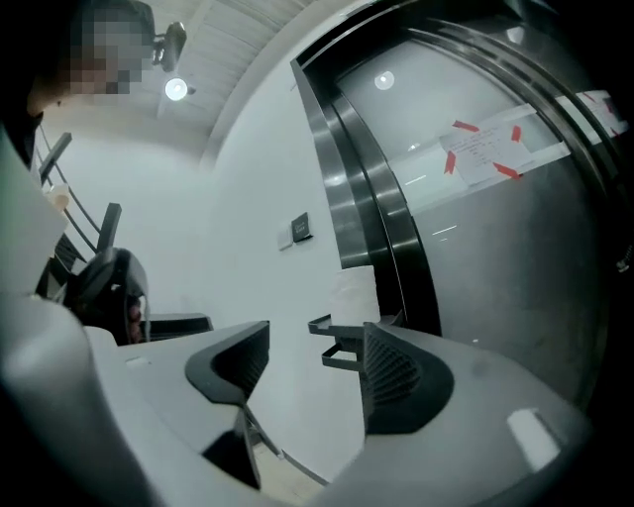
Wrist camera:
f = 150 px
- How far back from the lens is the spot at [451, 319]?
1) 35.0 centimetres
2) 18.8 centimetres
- 1) 35.0 centimetres
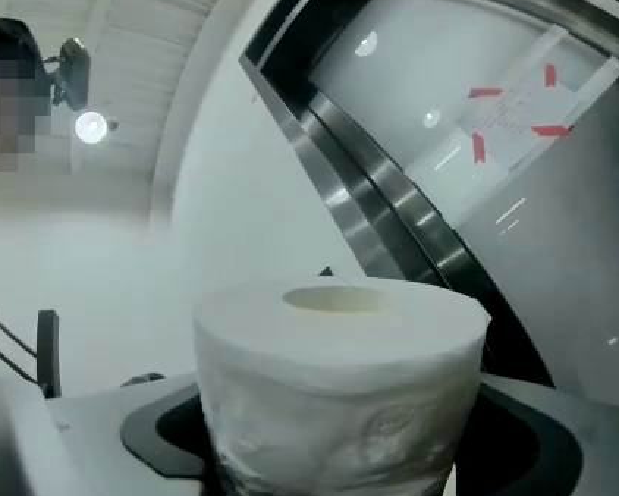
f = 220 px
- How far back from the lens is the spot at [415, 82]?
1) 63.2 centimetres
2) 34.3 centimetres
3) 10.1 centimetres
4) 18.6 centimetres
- 1) 63.2 centimetres
